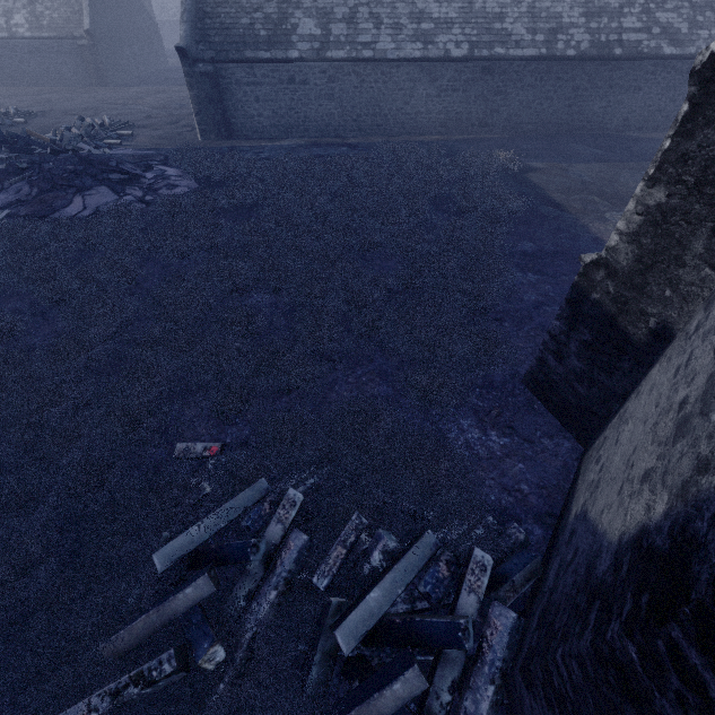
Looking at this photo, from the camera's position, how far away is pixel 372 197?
10684 mm

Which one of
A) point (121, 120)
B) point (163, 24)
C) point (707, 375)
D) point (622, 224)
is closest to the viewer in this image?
point (707, 375)

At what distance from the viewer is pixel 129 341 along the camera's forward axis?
640 centimetres

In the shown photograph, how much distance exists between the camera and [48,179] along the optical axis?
11.0m

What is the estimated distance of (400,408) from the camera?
5.05 m

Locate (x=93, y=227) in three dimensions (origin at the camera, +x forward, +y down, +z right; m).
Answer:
(8.95, -3.22, -6.56)

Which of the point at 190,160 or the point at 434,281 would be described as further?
the point at 190,160

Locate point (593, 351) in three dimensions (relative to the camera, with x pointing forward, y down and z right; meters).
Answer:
(4.45, -0.07, 2.90)

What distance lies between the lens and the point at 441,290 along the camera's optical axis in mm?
7194

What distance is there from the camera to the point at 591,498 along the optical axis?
3380mm

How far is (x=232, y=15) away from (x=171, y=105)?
10059 millimetres

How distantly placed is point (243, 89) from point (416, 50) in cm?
743

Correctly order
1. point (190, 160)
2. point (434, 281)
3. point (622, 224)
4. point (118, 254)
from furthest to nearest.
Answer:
1. point (190, 160)
2. point (118, 254)
3. point (434, 281)
4. point (622, 224)

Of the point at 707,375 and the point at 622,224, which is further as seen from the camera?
the point at 622,224

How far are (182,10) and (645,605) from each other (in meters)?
21.3

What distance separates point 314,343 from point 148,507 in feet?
11.0

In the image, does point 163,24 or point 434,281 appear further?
point 163,24

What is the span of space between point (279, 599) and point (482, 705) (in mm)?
1825

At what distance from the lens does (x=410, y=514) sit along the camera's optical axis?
13.0 ft

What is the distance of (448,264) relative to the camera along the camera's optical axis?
7936 mm

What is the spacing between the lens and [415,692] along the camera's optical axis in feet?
9.05

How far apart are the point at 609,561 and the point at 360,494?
7.90 ft

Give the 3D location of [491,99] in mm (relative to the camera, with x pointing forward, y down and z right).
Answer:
(16240, -11524, 6021)
